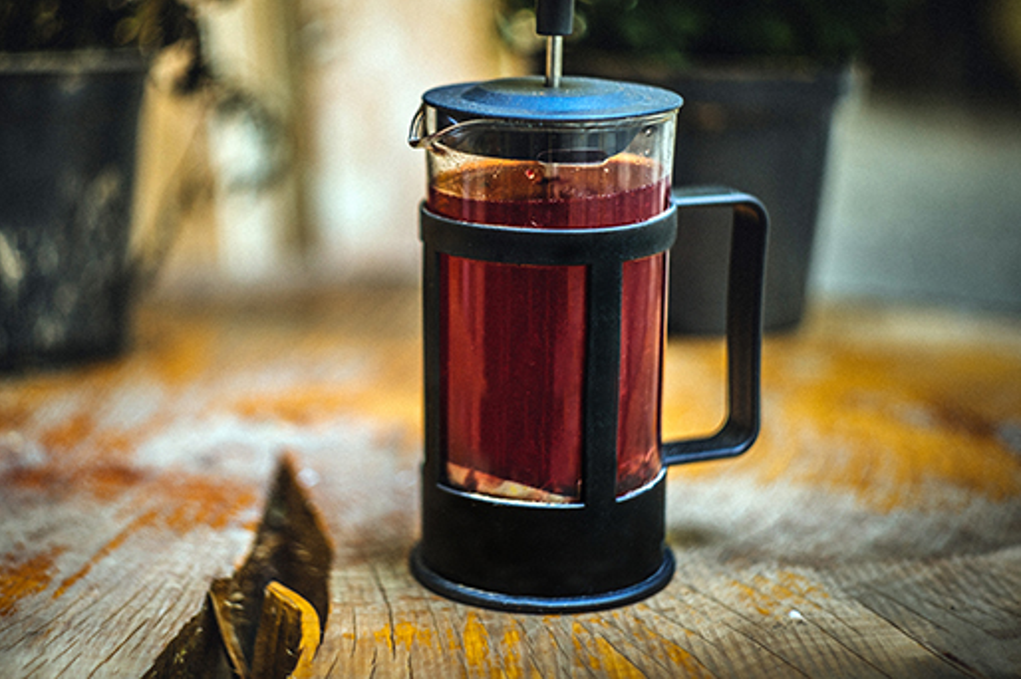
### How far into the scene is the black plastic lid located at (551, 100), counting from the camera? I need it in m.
0.534

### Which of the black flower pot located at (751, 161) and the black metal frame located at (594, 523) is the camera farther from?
black flower pot

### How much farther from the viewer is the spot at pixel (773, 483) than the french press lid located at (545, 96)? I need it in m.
0.129

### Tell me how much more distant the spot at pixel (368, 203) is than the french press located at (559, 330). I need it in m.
0.470

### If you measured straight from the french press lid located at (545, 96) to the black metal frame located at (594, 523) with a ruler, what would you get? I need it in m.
0.132

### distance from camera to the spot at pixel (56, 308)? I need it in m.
0.786

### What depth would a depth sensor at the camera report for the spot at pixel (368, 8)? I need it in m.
0.990

